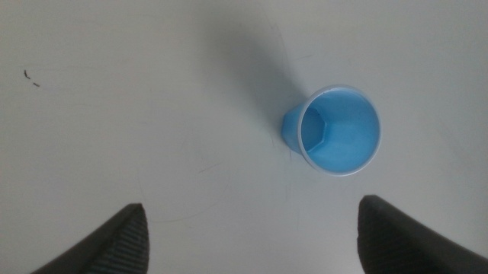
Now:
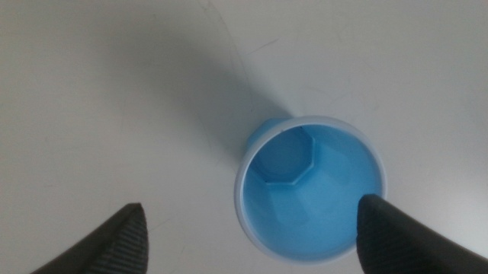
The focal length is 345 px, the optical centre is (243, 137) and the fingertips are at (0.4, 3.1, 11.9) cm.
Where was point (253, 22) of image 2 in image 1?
[299, 41]
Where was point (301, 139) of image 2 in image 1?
[318, 121]
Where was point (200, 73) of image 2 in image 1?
[262, 67]
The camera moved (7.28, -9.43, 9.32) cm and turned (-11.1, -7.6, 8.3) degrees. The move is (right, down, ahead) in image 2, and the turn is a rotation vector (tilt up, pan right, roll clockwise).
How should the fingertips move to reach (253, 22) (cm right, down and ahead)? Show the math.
Match in image 1: (299, 41)
Lens distortion: small
Without the rotation = (299, 41) rotated by (11.1, 7.6, -8.3) degrees = (332, -52)
Disparity in x = 332 - 253 = 79 px
Pixels from centre = 332 - 243 = 89 px
Depth = (focal length * move right - pixels from centre * move ahead) / disparity = (345 * 7.28 - 89 * 9.32) / 79 = (2511.6 - 829.48) / 79 = 1682.12 / 79 = 21.3 cm
Right of the camera = (x - centre x) * depth / focal length = (253 - 243) * 21.3 / 345 = 0.6 cm
Down from the camera = (y - centre y) * depth / focal length = (22 - 137) * 21.3 / 345 = -7.1 cm
Offset = (right, down, depth) - fingertips = (0.6, -7.1, 21.3) - (0.4, 3.1, 11.9) = (0.2, -10.2, 9.4) cm
If I closed now, would that point be between the fingertips? no
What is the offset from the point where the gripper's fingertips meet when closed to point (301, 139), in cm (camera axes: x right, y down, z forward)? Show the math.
Match in image 1: (318, 121)
Lens distortion: small
Without the rotation = (318, 121) rotated by (11.1, 7.6, -8.3) degrees = (362, 36)
Disparity in y = 36 - 139 = -103 px
Pixels from centre = 36 - 137 = -101 px
Depth = (focal length * move down - pixels from centre * move ahead) / disparity = (345 * (-9.43) - (-101) * 9.32) / (-103) = (-3253.35 - (-941.32)) / (-103) = -2312.03 / (-103) = 22.4 cm
Right of the camera = (x - centre x) * depth / focal length = (301 - 243) * 22.4 / 345 = 3.8 cm
Down from the camera = (y - centre y) * depth / focal length = (139 - 137) * 22.4 / 345 = 0.1 cm
Offset = (right, down, depth) - fingertips = (3.8, 0.1, 22.4) - (0.4, 3.1, 11.9) = (3.4, -3.0, 10.5) cm
If I closed now, would that point be between the fingertips? no
